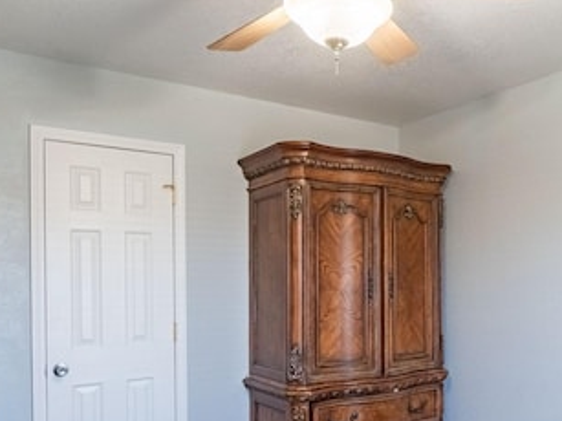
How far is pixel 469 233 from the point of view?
11.7ft

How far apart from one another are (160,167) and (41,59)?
0.73m

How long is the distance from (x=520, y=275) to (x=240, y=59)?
6.22 ft

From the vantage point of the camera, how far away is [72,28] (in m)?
2.90

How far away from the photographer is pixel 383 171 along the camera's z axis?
11.3 feet

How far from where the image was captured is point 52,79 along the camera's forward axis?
10.8 ft

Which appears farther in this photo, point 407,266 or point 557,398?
point 407,266

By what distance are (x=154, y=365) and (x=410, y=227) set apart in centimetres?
167

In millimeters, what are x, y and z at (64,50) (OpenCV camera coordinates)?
(-986, -733, 3165)

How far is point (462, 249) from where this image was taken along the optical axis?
363 cm

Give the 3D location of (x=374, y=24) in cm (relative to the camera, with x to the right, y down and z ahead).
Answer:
(27, -51, 169)

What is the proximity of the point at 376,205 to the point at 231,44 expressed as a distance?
58.1 inches

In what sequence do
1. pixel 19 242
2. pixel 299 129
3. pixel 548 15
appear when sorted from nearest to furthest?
pixel 548 15 → pixel 19 242 → pixel 299 129

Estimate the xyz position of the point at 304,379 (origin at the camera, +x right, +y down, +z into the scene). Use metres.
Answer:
(0.13, 0.91, 3.10)

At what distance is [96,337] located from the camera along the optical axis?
3.22 metres

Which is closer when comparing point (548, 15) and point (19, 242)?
point (548, 15)

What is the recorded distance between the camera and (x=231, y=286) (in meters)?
3.60

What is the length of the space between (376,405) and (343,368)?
31 cm

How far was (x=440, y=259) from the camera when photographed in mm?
3736

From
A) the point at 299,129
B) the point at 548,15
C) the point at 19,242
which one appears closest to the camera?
the point at 548,15

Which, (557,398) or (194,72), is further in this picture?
(194,72)

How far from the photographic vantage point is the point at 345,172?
3344 millimetres

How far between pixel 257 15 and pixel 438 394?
2.39 meters
